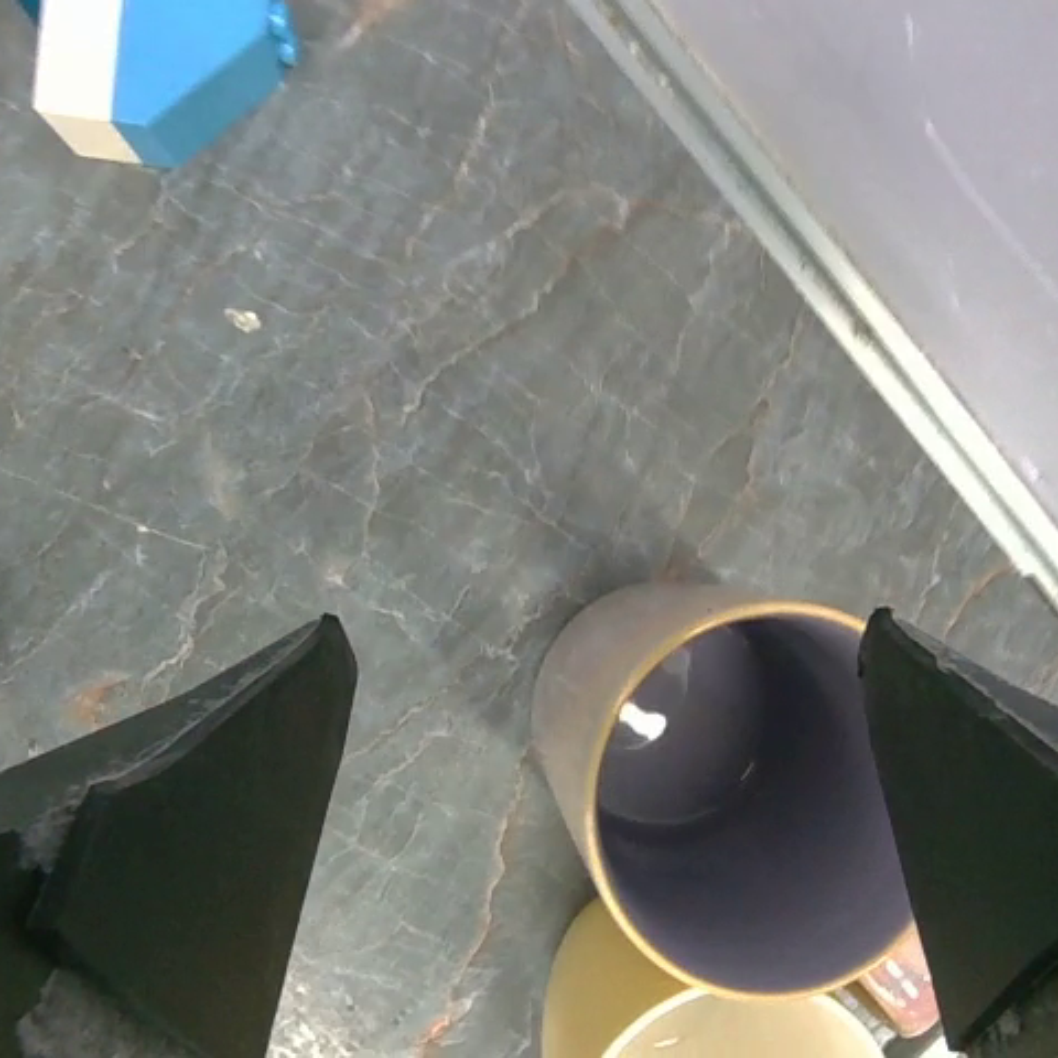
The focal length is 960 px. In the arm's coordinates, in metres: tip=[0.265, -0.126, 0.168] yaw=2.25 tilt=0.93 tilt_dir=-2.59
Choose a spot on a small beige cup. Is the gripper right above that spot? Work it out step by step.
Small beige cup: pixel (622, 1012)
Going straight down, the gripper lands at: (527, 599)
Gap right in the image ≈ 0.015 m
Gap up in the image ≈ -0.092 m
Image right, in the arm's axes = (cos(yaw), sin(yaw)) = (cos(2.25), sin(2.25)) = (-0.628, 0.778)
Image up, in the arm's axes = (-sin(yaw), cos(yaw)) = (-0.778, -0.628)
Move = gap right × image right + gap up × image up = 0.015 × (-0.628, 0.778) + (-0.092) × (-0.778, -0.628) = (0.062, 0.069) m
New position = tip + move = (0.265, -0.126) + (0.062, 0.069) = (0.327, -0.057) m
Length of the move = √(0.062² + 0.069²) = 0.093 m
Lined up (within 0.02 m)? 0.093 ≥ 0.02, so no
